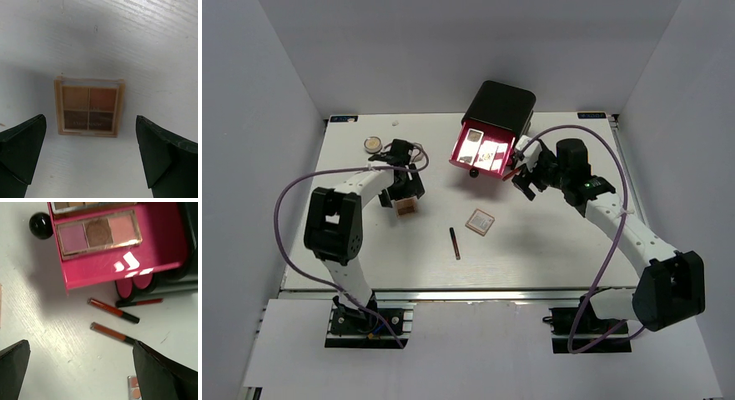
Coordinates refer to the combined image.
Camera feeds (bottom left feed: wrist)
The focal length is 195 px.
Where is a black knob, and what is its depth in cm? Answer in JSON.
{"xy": [40, 225], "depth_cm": 22.4}
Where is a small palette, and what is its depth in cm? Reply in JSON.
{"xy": [134, 394], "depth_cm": 35.6}
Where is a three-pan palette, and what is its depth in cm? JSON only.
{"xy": [99, 233], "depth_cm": 24.5}
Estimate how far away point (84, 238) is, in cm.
24.4
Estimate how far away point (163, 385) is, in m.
0.092
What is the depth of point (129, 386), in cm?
35.7
